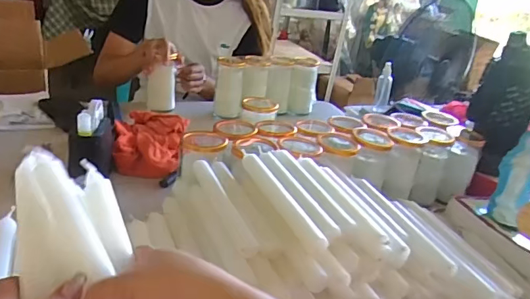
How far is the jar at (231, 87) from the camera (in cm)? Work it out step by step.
Edge pixels: (232, 56), (226, 118)
Real size ≈ 15.3 cm
Apparent size = √((232 - 226)² + (118 - 56)²) = 62 px
Focal length ≈ 460 px
Depth = focal length × real size / apparent size = 460 × 15.3 / 62 = 113.5 cm
